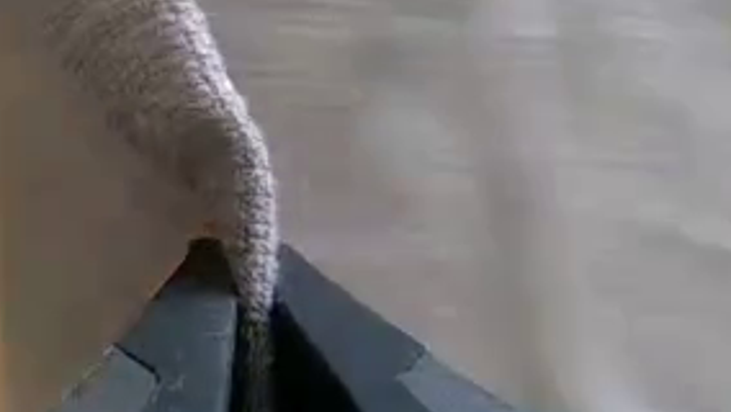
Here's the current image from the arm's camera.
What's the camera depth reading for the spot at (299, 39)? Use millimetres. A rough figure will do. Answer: 284 mm
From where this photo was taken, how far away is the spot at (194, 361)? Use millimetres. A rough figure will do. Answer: 71 mm
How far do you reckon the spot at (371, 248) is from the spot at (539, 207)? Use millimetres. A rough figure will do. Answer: 68 mm
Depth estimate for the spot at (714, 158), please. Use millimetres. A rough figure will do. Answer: 355 mm
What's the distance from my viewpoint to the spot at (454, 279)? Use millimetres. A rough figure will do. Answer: 296 mm
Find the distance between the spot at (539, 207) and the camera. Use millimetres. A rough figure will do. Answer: 316 mm
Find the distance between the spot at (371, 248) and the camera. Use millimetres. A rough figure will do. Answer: 283 mm
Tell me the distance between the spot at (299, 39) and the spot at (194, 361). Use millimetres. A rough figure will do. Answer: 224 mm
